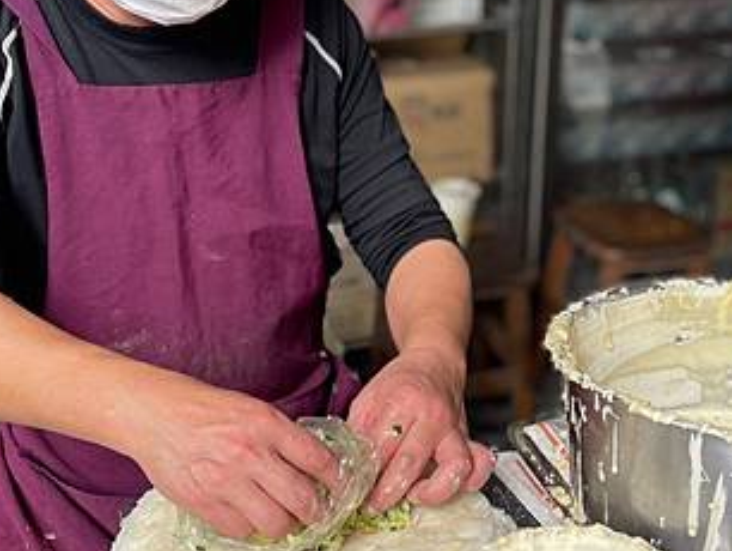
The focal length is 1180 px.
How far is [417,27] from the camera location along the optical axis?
3.63 m

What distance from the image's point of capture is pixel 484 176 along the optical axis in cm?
383

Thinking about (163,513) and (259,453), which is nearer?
(259,453)

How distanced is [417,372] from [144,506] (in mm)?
380

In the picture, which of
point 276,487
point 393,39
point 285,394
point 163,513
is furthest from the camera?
point 393,39

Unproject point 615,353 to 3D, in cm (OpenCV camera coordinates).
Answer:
(32, 10, 152)

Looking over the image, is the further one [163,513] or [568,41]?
[568,41]

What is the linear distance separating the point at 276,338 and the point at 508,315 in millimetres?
2135

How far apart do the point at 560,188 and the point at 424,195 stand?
265 cm

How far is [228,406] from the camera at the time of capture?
1236mm

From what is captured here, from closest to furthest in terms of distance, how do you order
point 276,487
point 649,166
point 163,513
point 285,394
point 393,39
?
point 276,487
point 163,513
point 285,394
point 393,39
point 649,166

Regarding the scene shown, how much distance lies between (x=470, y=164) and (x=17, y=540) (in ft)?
7.68

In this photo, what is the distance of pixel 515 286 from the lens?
379 cm

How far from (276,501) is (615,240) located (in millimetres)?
2532

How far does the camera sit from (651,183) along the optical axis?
4617mm

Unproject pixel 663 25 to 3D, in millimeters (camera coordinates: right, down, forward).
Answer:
(1074, -902, 4252)

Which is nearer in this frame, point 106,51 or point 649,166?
point 106,51

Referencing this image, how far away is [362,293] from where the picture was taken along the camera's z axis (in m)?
3.28

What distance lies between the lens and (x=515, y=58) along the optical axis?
3.78m

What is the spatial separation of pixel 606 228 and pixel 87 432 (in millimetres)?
2615

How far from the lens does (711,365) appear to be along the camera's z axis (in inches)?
62.6

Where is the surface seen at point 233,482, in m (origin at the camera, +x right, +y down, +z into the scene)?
(-0.14, 0.21, 1.21)

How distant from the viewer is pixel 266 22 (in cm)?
172
